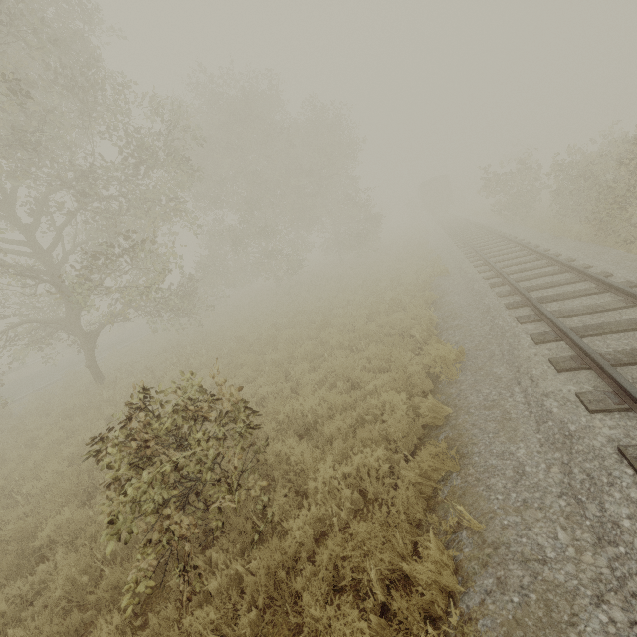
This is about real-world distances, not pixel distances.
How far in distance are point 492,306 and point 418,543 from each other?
638 centimetres

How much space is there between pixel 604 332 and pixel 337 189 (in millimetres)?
24812

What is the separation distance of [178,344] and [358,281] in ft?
32.6

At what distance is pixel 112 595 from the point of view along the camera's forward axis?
3.92 m

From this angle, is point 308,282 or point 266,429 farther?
point 308,282

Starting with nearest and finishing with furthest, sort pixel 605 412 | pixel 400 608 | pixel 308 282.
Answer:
pixel 400 608 → pixel 605 412 → pixel 308 282

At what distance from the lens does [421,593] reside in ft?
10.8

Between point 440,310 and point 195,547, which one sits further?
point 440,310

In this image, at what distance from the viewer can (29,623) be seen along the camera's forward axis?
3.98 metres

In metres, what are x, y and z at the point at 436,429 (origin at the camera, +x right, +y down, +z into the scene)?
(1.95, 1.83, 5.26)

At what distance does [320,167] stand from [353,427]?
18.7m

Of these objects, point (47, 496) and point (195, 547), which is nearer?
point (195, 547)

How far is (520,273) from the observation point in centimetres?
1009

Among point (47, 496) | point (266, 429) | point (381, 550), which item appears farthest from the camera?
point (47, 496)

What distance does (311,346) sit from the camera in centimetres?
980

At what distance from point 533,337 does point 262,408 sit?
230 inches

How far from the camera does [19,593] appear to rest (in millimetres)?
4523

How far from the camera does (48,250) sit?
1220 centimetres

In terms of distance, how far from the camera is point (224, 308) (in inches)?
923

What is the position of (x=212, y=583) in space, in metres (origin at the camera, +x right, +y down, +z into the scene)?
(-1.26, 3.16, 3.79)

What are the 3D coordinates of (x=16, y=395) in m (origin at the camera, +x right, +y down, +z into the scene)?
(-16.08, 4.11, 16.95)

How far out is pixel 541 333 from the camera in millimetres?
6066

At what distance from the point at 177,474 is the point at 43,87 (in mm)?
11539
